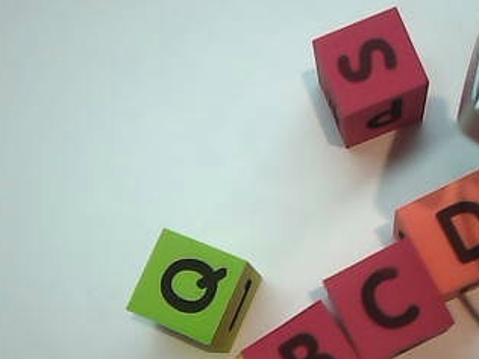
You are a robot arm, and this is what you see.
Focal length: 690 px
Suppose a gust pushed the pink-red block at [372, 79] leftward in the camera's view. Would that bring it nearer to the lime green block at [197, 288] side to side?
Yes.
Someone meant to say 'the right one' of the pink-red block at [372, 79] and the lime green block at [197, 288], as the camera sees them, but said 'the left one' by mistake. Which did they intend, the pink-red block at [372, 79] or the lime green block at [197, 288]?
The pink-red block.
